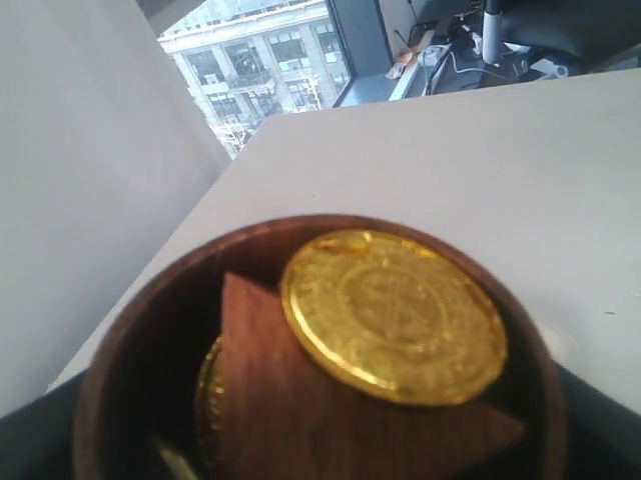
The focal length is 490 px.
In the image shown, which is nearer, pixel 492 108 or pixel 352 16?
pixel 492 108

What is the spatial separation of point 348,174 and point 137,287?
25.0 cm

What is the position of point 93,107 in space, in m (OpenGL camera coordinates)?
(-0.236, 0.116, -0.520)

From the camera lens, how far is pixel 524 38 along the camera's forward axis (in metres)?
1.429

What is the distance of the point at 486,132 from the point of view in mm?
498

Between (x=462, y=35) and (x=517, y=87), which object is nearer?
(x=517, y=87)

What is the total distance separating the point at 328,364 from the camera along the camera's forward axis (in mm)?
71

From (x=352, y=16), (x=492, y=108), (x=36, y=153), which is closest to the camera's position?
(x=36, y=153)

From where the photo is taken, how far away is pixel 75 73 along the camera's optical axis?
0.502 m

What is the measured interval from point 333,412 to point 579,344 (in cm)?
28.1

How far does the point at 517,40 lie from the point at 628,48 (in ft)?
0.946

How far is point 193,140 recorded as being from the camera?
642 millimetres

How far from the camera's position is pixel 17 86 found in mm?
455

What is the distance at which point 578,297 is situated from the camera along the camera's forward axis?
0.323m

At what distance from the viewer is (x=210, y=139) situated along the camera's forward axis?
2.195 feet

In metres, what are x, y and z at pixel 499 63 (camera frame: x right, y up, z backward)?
(0.590, 0.507, -1.629)

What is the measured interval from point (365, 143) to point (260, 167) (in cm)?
13.7

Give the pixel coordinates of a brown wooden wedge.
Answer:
[301, 399]

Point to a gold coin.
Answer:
(393, 314)
